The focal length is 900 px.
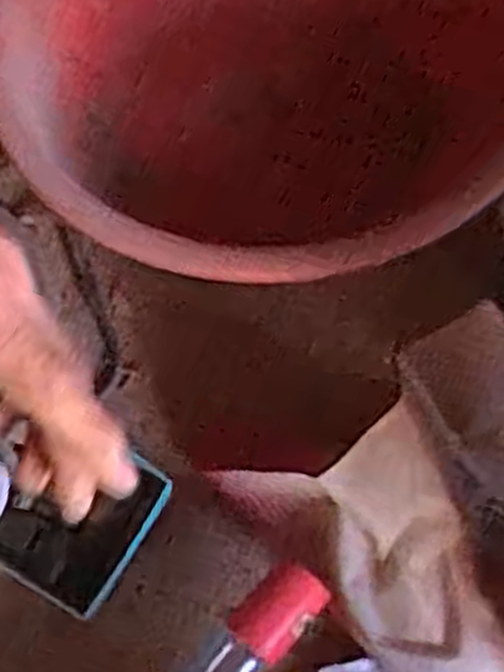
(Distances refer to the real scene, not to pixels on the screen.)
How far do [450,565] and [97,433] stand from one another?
239 millimetres

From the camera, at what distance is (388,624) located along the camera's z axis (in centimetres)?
46.2

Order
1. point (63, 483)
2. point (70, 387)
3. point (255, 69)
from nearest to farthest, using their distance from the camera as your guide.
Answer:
point (70, 387)
point (63, 483)
point (255, 69)

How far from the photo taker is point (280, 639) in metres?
0.458

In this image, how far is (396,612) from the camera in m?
0.459

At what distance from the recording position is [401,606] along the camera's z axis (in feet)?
1.503

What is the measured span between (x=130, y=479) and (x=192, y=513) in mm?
225

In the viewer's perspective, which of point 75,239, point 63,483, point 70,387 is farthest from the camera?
point 75,239

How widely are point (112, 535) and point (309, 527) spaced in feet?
0.408

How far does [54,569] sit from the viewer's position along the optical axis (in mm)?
504

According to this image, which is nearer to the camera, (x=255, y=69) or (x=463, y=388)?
(x=463, y=388)

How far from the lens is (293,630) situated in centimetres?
46.2

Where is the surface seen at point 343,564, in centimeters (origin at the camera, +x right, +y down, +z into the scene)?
(4.6, 11.8, 46.1)

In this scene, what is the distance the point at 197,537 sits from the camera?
1.750ft

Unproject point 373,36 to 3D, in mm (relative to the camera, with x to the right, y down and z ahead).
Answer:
(87, -218, 697)

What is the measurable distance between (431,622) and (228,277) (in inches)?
8.21

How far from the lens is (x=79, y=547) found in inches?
20.54

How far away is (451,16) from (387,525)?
1.277 ft

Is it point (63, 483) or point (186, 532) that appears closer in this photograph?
point (63, 483)

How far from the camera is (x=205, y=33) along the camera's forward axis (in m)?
0.729

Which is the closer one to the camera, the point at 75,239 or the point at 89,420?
the point at 89,420

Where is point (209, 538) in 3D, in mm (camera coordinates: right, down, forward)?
(-26, 122, 533)

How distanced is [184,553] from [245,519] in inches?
1.67
